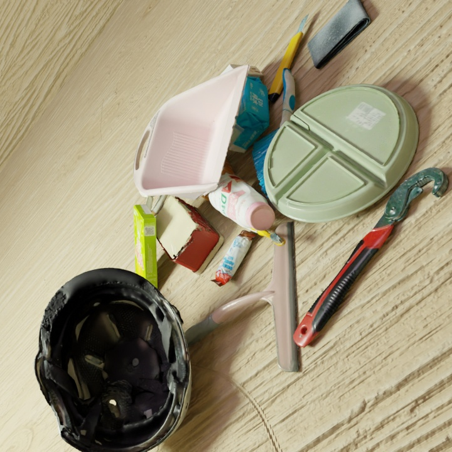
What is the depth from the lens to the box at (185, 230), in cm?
106.1
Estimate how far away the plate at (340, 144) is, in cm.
80.9
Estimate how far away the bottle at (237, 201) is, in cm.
92.0
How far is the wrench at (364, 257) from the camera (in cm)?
71.0
